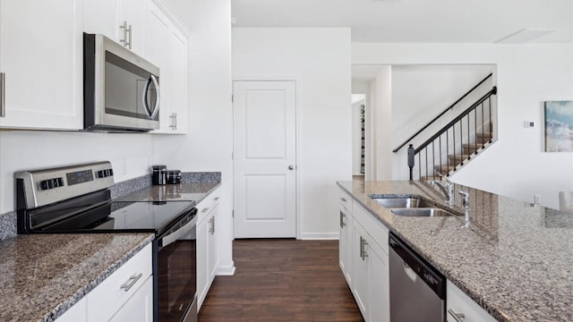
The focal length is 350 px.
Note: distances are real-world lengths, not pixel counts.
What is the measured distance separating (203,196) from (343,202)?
119 cm

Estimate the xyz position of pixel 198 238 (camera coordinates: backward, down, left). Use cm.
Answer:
(-238, 53, 60)

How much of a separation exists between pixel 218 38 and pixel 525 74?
4.79 m

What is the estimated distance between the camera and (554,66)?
5.36 metres

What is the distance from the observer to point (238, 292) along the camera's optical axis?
2895 millimetres

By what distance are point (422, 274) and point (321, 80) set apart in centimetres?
355

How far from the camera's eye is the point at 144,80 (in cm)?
206

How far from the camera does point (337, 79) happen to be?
4508mm

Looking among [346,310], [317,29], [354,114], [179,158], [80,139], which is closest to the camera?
[80,139]

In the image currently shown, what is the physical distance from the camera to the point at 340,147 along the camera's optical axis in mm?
4547

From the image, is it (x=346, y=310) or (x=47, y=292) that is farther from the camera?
(x=346, y=310)

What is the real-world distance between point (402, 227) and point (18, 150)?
5.67 ft

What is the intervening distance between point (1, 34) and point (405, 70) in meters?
6.84

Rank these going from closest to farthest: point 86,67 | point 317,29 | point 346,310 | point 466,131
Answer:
point 86,67 → point 346,310 → point 317,29 → point 466,131

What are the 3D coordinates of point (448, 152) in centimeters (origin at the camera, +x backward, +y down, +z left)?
(-687, -17, -320)

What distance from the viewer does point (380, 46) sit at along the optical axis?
523cm

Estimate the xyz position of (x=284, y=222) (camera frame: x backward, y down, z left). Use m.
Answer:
(-4.54, 0.80, 0.03)

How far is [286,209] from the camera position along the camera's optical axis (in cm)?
453

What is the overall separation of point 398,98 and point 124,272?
260 inches

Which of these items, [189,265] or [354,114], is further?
[354,114]

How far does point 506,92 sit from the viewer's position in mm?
5348

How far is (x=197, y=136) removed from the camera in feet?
10.7
